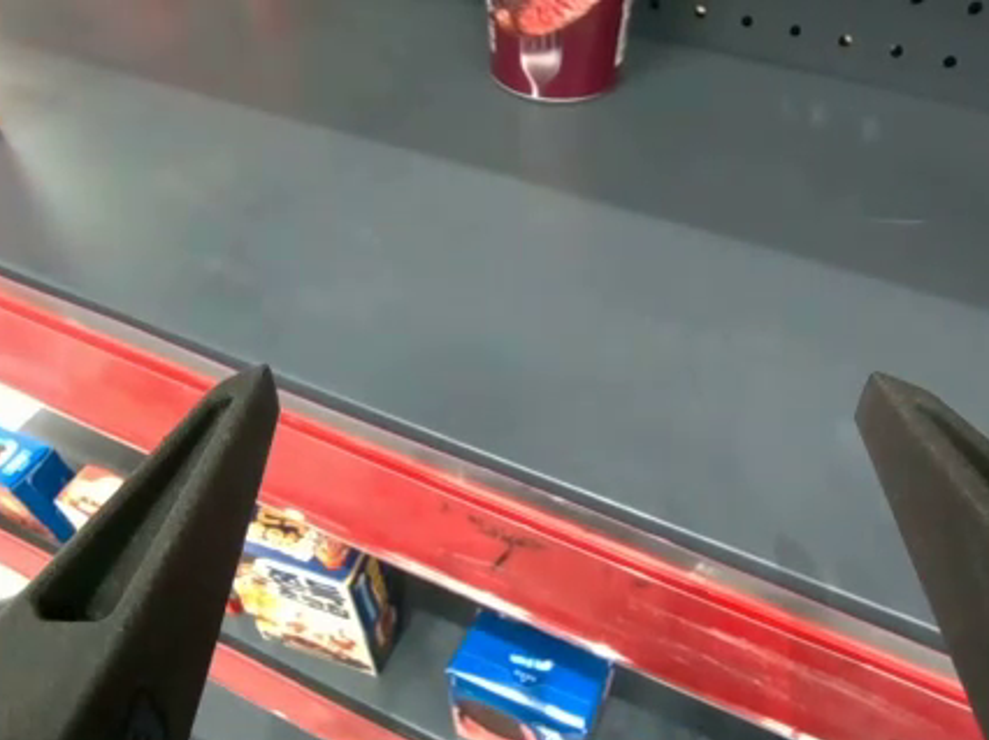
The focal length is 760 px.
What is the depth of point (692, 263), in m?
0.319
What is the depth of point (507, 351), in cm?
28.7
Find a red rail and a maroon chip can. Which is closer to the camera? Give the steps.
Red rail: pixel (829, 692), depth ≈ 23.5 cm
Maroon chip can: pixel (572, 56), depth ≈ 37.4 cm
Compare the depths: 23.5 < 37.4
Answer: red rail
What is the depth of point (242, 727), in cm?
88.6
